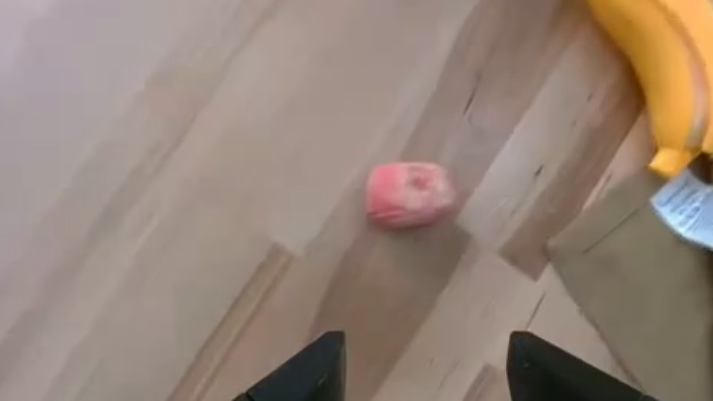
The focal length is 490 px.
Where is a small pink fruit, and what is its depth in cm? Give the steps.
Position in the image: (409, 186)
Edge pixels: (367, 195), (455, 195)
Apparent size = 455 − 367 = 88 px
Actual size ≈ 3.4 cm
Depth = focal length × actual size ÷ apparent size = 490 × 3.4 ÷ 88 = 18.9 cm
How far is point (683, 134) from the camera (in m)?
0.201
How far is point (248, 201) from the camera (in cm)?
19.3
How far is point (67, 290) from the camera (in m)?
0.183
